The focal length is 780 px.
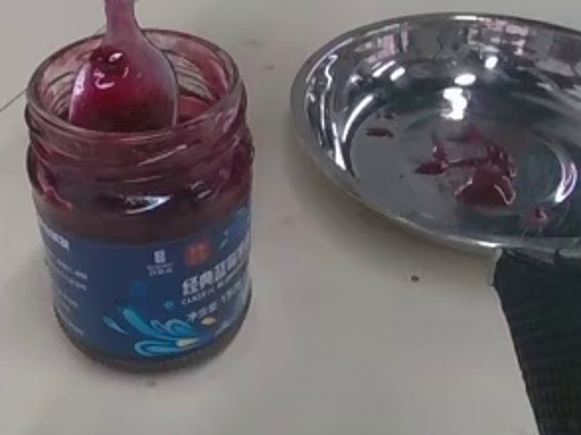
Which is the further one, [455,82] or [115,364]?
[455,82]

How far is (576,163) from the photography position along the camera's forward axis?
0.965 ft

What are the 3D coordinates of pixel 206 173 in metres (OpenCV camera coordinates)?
(-0.020, -0.010, 0.183)

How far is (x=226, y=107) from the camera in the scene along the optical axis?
179 millimetres

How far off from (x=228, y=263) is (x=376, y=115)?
0.411 ft

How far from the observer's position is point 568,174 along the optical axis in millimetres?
291

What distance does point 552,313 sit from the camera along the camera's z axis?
9.5 cm

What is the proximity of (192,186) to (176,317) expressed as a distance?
0.134ft

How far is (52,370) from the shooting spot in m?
0.216

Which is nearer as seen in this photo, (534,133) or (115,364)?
(115,364)

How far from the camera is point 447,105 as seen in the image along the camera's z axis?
0.314 m

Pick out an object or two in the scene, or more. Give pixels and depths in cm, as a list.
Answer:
- spoon (117, 24): 18.6 cm
- steel plate (514, 129): 30.8 cm

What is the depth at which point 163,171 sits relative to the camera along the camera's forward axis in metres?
0.177

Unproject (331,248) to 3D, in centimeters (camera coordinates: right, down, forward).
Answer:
(1.2, 1.0, 26.1)

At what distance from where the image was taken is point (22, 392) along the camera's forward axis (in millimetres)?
209

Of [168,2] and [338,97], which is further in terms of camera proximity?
[168,2]

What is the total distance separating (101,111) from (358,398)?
10.4cm
